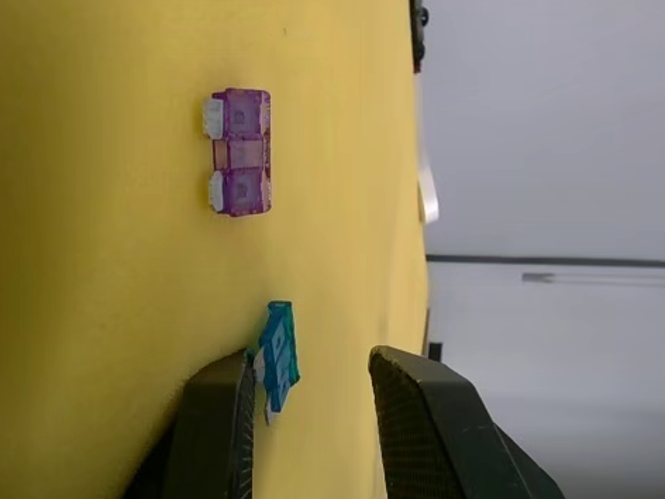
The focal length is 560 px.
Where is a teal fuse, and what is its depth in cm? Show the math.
Pixel: (279, 355)
Edges: (270, 304), (281, 410)
Span in pixels = √((281 − 270)² + (410 − 304)²) = 107 px
Real span ≈ 2.3 cm
Distance from the camera = focal length × real span ÷ span in pixels = 560 × 2.3 ÷ 107 = 12.0 cm
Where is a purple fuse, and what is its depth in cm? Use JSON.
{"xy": [238, 151], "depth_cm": 8.8}
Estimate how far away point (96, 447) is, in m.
0.07
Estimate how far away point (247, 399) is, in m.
0.09
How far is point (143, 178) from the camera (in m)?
0.07
